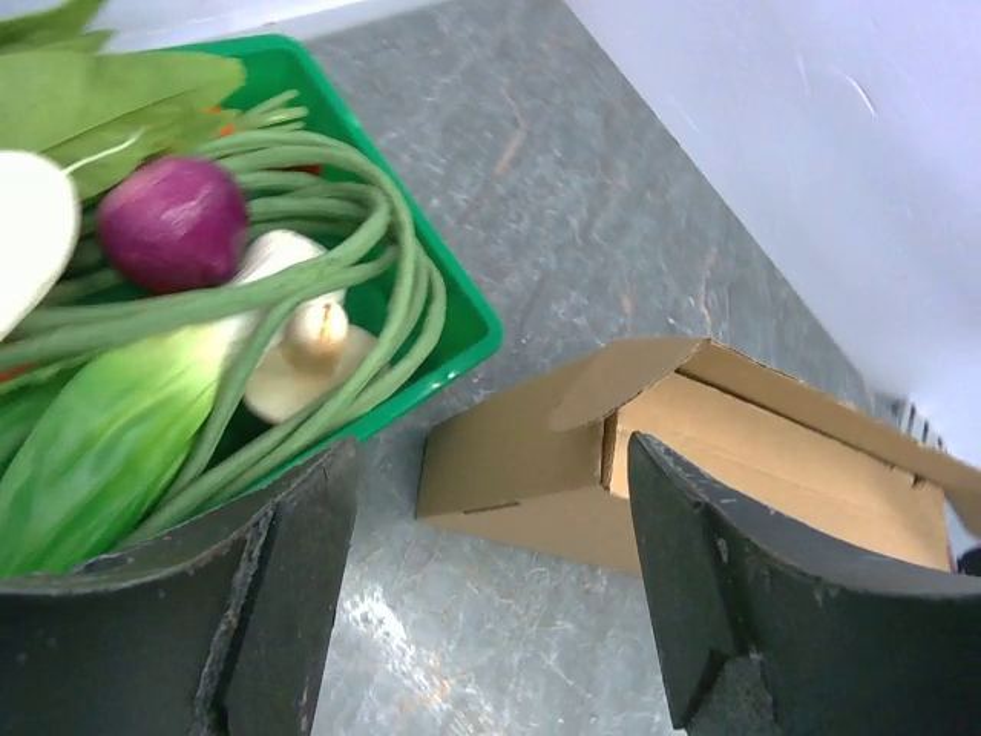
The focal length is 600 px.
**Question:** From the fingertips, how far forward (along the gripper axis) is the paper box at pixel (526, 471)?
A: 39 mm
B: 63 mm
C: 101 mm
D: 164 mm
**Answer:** B

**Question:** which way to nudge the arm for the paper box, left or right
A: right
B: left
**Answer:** A

